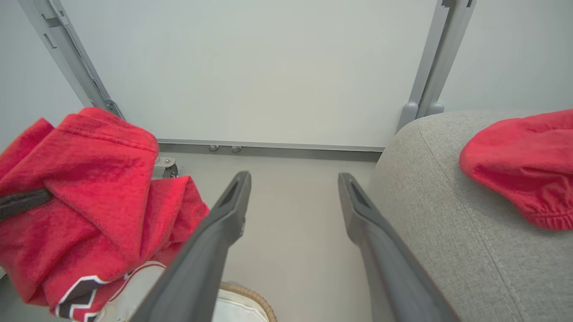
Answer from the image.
Of the clothing @ (89, 188) and the spot at pixel (254, 25), the camera is closer to the clothing @ (89, 188).
The camera is separated from the spot at pixel (506, 61) by 0.508 m.
Looking at the spot at pixel (203, 154) and the spot at pixel (510, 88), the one further back is the spot at pixel (203, 154).
Weighing the spot at pixel (186, 273) against the spot at pixel (478, 293) for camera distance, the nearer is the spot at pixel (186, 273).
The straight-line distance between the clothing @ (89, 188) and the spot at pixel (478, 293) is 0.340 m.
The spot at pixel (326, 220) has a depth from the camera of 0.604 m.
